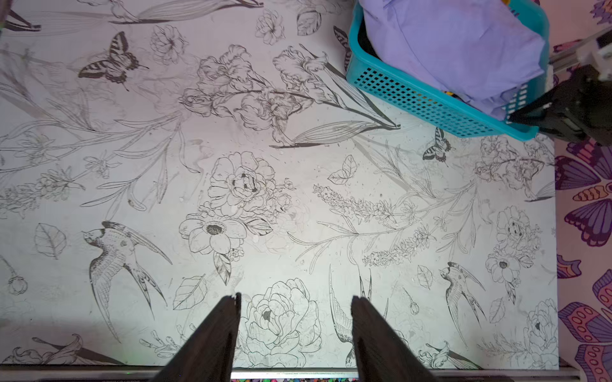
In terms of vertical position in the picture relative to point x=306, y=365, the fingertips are further up.
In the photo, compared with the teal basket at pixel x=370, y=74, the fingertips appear lower.
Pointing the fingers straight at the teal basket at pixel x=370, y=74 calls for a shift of 13 cm to the right and 8 cm up.
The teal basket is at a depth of 36 cm.
